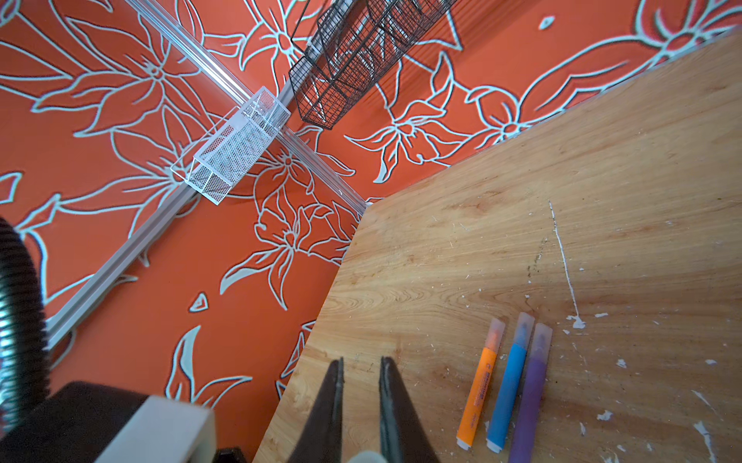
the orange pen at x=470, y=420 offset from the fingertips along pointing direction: 9.5 centimetres.
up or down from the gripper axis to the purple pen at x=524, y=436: Down.
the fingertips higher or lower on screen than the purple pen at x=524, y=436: Higher.
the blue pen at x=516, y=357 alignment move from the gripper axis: Right: 16.8 centimetres, then down: 15.8 centimetres.
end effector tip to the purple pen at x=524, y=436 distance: 24.4 centimetres.
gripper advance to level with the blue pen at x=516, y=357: 12.5 centimetres.
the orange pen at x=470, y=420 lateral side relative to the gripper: Right.
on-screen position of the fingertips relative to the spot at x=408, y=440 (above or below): Above.
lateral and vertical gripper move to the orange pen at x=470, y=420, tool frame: Right: 11.7 centimetres, then down: 21.1 centimetres.
